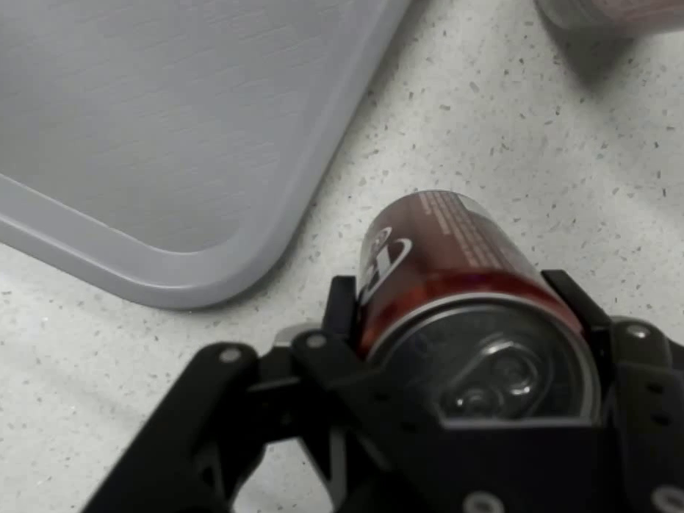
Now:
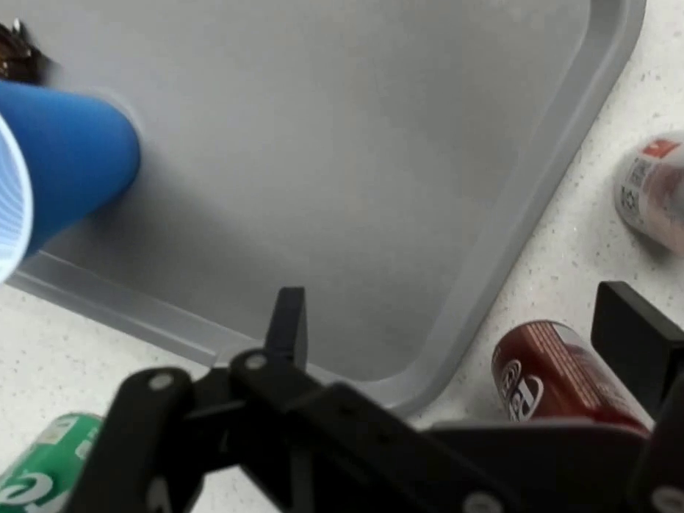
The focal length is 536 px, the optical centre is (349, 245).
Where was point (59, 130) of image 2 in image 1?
out of view
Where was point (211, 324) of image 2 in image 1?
out of view
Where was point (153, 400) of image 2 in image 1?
on the gripper
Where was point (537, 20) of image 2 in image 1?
out of view
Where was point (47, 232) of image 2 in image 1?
out of view
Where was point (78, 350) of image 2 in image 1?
out of view
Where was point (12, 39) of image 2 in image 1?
out of view
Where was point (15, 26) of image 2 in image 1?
out of view
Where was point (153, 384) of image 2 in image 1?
on the gripper
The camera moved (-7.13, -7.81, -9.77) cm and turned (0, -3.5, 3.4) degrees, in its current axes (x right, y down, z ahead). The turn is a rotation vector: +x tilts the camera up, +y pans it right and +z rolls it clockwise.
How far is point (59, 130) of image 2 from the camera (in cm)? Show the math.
Match in image 1: out of view, so can't triangulate
Depth by eye ≈ 22.2 cm
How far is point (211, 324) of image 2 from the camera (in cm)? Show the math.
Match in image 1: out of view, so can't triangulate
Depth by eye ≈ 33.4 cm
